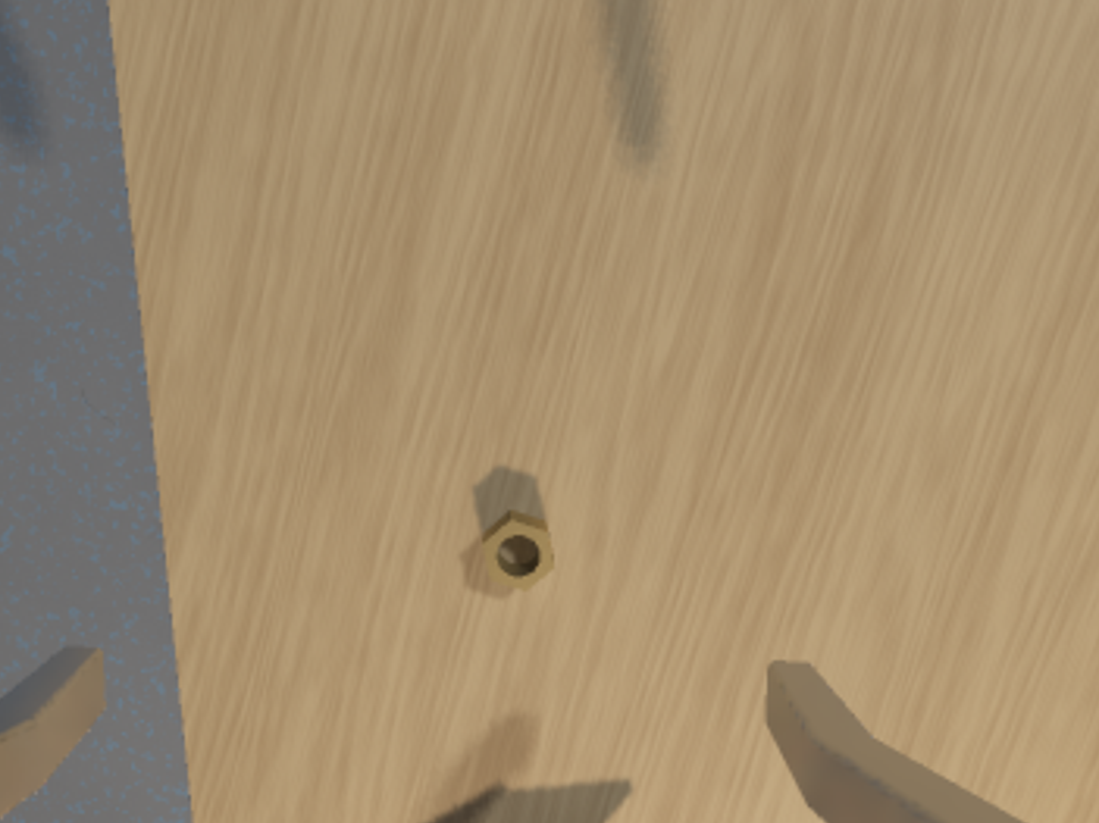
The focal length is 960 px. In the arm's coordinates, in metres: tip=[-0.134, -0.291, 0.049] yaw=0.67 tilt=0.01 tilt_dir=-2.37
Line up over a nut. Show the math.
Nut: pixel (518, 571)
Going straight down, the gripper lands at: (457, 548)
Gap right in the picture ~ 0.012 m
Gap up in the picture ~ -0.002 m
Picture right, in the arm's axes = (cos(yaw), sin(yaw)) = (cos(0.67), sin(0.67)) = (0.784, 0.621)
Picture up, in the arm's axes = (-sin(yaw), cos(yaw)) = (-0.621, 0.784)
Move = gap right * picture right + gap up * picture up = 0.012 * (0.784, 0.621) + (-0.002) * (-0.621, 0.784) = (0.011, 0.006) m
Target = tip + move = (-0.134, -0.291) + (0.011, 0.006) = (-0.123, -0.285) m
Distance to move = sqrt(0.011**2 + 0.006**2) = 0.013 m
Lined up to begin with (within 0.02 m)? 0.013 < 0.02, so yes
